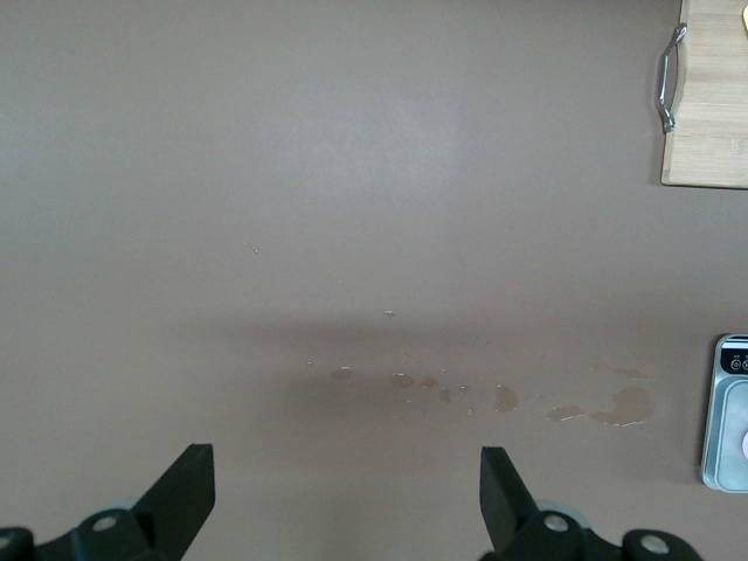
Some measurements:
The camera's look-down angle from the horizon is 83°.
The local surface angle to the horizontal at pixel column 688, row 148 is 2°.
